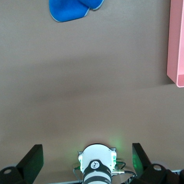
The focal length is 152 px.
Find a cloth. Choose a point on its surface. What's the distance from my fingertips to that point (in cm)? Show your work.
Where the fingertips would meet: pixel (88, 145), depth ≈ 16.4 cm
Cloth: pixel (75, 6), depth ≈ 49.3 cm
Forward = object depth - fingertip depth = 49.3 - 16.4 = 32.9 cm
Right of the fingertips ≈ -6.6 cm
Down from the fingertips ≈ -33.7 cm
Total distance = √(forward² + right² + down²) = √(32.9² + (-6.6)² + (-33.7)²) = 47.6 cm
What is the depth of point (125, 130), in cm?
69.9
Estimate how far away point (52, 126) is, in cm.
69.1
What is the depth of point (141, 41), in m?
0.550
